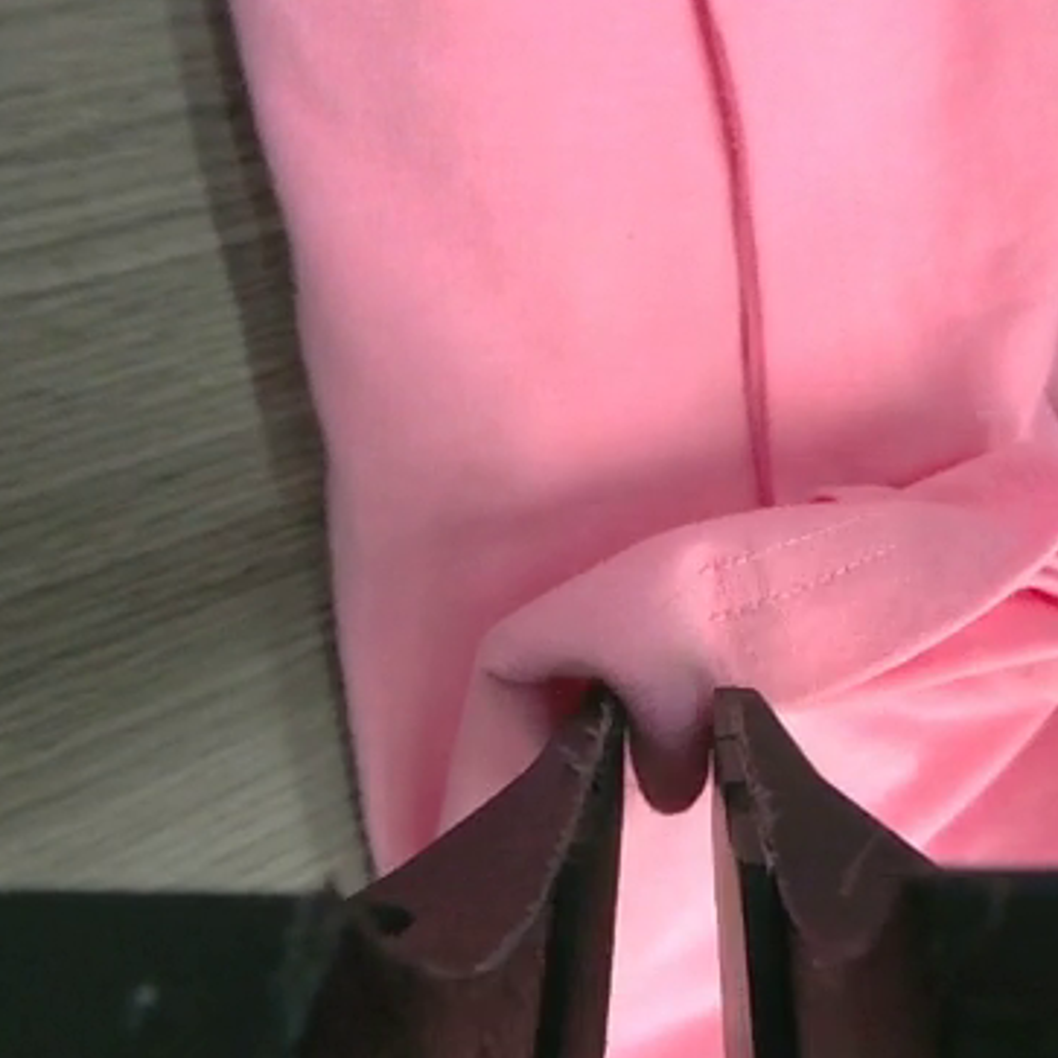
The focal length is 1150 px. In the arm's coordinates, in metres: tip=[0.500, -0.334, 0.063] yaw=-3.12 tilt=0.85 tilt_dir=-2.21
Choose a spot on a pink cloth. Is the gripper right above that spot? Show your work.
Pink cloth: at (776, 222)
Where the gripper would land: (673, 697)
Offset right in the image ≈ 0.032 m
Offset up in the image ≈ 0.060 m
Image right, in the arm's axes = (cos(yaw), sin(yaw)) = (cos(-3.12), sin(-3.12)) = (-1.000, -0.022)
Image up, in the arm's axes = (-sin(yaw), cos(yaw)) = (0.022, -1.000)
Move = offset right * image right + offset up * image up = 0.032 * (-1.000, -0.022) + 0.060 * (0.022, -1.000) = (-0.031, -0.061) m
Target = tip + move = (0.500, -0.334) + (-0.031, -0.061) = (0.469, -0.395) m
Length of the move = sqrt((-0.031)^2 + (-0.061)^2) = 0.068 m
Lined up (within 0.02 m)? 0.068 >= 0.02, so no
